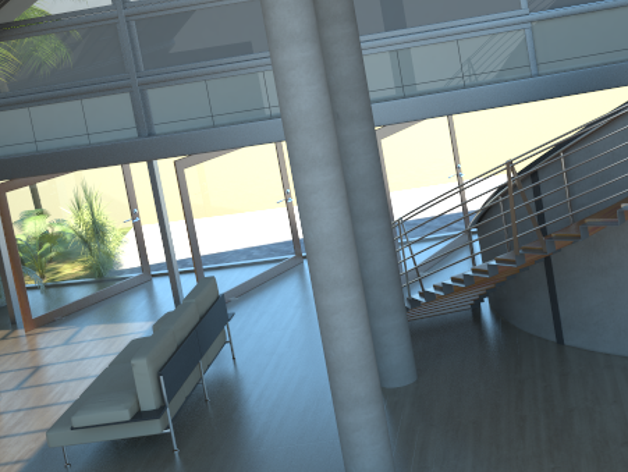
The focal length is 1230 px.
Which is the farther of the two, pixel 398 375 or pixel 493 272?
pixel 398 375

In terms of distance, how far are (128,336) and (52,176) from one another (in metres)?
2.77

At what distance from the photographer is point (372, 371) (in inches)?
371

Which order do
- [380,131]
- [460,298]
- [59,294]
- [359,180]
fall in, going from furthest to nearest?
[59,294] > [380,131] > [460,298] > [359,180]

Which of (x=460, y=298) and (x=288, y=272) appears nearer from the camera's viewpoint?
(x=460, y=298)

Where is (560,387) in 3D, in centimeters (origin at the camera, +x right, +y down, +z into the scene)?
(218, 134, 1098)

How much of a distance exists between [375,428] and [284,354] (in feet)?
13.4

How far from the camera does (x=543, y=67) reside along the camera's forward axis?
14924mm

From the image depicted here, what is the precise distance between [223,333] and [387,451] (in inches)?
170

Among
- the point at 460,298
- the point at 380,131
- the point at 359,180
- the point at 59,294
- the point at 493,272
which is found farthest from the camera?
the point at 59,294

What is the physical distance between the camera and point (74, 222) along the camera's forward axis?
56.2 ft

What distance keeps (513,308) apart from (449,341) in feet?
2.46

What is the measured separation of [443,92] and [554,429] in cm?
576

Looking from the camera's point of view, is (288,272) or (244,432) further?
(288,272)

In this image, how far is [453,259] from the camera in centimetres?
1610

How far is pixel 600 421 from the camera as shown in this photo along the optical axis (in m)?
10.1

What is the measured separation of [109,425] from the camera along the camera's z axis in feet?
36.2

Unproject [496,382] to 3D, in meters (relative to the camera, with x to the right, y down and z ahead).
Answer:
(1.68, 1.34, 11.42)

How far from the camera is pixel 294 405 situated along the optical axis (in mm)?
11838

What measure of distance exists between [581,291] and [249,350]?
13.1 ft

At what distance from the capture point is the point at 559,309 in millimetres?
11979

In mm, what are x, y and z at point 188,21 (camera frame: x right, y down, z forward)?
(-1568, -2683, 15409)

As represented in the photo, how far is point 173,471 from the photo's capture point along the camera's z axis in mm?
10834
